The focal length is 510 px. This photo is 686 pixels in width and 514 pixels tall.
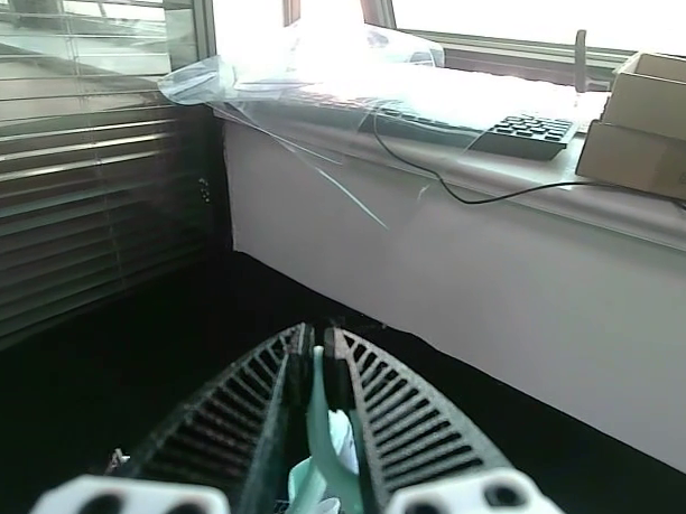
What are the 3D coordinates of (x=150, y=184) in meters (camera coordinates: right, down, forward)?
(-0.302, -0.115, 0.799)

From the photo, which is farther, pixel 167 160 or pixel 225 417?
pixel 167 160

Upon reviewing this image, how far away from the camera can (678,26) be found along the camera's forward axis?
0.728m

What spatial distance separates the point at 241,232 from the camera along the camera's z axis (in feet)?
2.986

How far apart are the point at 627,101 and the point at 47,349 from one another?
0.765m

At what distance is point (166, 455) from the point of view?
90 mm

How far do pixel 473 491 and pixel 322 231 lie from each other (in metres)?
0.679

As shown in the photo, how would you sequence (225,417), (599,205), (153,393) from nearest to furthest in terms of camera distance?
(225,417)
(599,205)
(153,393)

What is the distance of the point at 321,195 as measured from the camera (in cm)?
71.5

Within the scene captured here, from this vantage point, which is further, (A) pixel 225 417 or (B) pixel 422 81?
(B) pixel 422 81

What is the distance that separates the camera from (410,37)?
798 millimetres

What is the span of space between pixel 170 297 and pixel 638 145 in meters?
0.698

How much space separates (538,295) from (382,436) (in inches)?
19.29

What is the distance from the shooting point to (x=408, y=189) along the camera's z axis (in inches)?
23.38

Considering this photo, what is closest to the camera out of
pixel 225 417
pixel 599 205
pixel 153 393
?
pixel 225 417

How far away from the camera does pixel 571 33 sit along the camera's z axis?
0.830 metres

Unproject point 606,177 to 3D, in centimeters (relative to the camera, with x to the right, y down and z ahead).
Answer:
(23.6, -7.1, 45.7)

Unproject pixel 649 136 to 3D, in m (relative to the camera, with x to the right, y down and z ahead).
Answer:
(0.255, -0.101, 0.425)

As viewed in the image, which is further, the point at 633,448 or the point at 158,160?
the point at 158,160

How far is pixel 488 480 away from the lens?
3.12 inches

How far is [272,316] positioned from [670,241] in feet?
1.773

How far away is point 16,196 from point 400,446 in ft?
2.351

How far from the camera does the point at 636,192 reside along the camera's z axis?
0.450m
